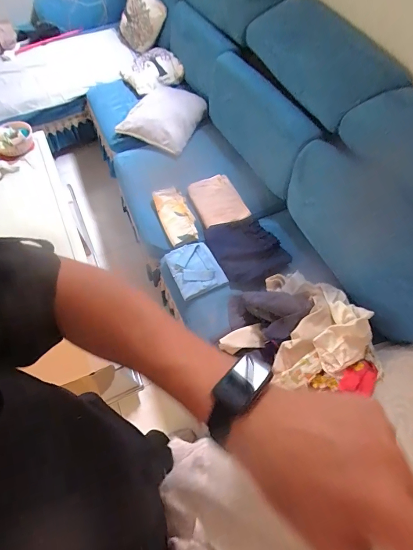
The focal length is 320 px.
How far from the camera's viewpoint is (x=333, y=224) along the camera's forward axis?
4.454 feet

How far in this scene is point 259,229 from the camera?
4.483 ft

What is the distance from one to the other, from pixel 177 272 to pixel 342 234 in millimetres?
687

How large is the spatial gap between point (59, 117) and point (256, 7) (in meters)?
1.399

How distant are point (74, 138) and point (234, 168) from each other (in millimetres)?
1334

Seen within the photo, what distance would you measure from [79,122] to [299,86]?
60.18 inches

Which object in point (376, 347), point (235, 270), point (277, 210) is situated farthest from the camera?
point (277, 210)

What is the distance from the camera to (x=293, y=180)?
1.404 meters

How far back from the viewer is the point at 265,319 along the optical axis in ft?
3.692

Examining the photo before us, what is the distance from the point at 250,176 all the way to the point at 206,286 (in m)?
0.668

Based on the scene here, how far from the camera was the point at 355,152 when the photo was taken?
1.242 m

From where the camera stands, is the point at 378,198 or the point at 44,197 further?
the point at 44,197

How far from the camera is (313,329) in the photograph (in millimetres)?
1027

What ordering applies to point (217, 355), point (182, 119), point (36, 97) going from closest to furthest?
point (217, 355)
point (182, 119)
point (36, 97)

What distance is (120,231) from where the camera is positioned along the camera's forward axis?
6.685 feet

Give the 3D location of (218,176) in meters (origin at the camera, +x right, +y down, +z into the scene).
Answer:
(0.055, -0.475, 1.548)

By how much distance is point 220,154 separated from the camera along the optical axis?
5.522 feet

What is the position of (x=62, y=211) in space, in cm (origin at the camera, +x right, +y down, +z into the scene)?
(-81.2, -36.3, 178.9)

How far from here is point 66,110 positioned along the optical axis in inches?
82.96

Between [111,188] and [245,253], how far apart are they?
1048 mm

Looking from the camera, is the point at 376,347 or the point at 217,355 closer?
the point at 217,355

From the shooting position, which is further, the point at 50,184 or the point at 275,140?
the point at 50,184

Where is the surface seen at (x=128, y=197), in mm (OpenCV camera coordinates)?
(-456, -456, 1869)
